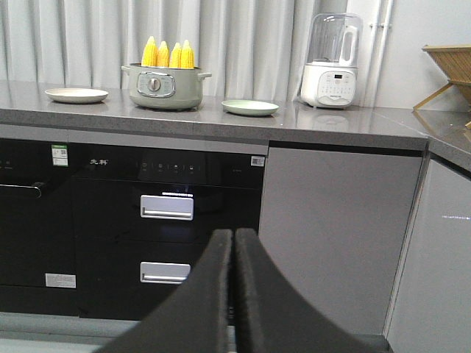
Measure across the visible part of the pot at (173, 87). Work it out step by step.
True size ≈ 24.5 cm
Edges: (129, 84), (201, 90)
Size in the image = √((201 - 129)² + (90 - 84)²) = 72 px
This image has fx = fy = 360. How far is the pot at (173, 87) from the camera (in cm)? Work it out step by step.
Distance = focal length · true size / size in the image = 360 · 24.5 / 72 = 122.5 cm
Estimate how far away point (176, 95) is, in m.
1.145
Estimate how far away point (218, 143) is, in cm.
108.3
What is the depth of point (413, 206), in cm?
111.8
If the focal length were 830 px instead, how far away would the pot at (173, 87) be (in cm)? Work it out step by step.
Distance = focal length · true size / size in the image = 830 · 24.5 / 72 = 282.4 cm
